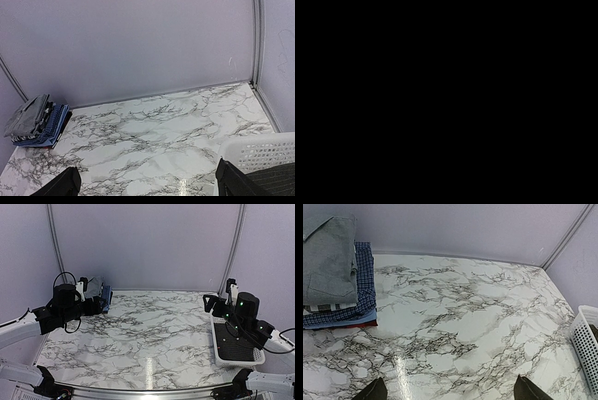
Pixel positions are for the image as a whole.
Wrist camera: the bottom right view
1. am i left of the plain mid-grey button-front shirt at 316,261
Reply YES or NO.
NO
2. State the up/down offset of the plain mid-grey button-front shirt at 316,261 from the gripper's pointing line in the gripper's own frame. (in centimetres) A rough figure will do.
About 4 centimeters up.
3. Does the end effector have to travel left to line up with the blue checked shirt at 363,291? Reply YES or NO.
YES
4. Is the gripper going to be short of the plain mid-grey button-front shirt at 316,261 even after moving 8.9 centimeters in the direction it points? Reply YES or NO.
YES
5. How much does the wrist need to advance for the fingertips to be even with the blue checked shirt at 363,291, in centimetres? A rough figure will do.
23 centimeters in the pointing direction.
